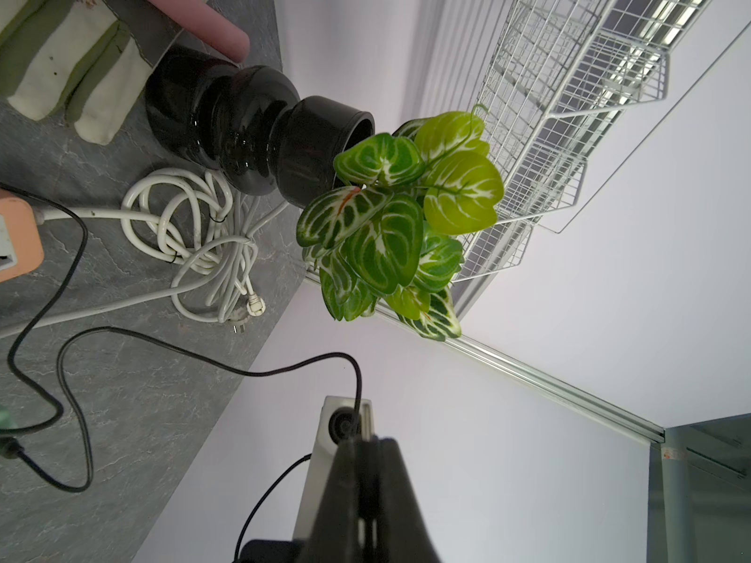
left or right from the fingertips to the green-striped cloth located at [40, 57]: Left.
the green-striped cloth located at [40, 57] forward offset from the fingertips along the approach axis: 15.9 centimetres.
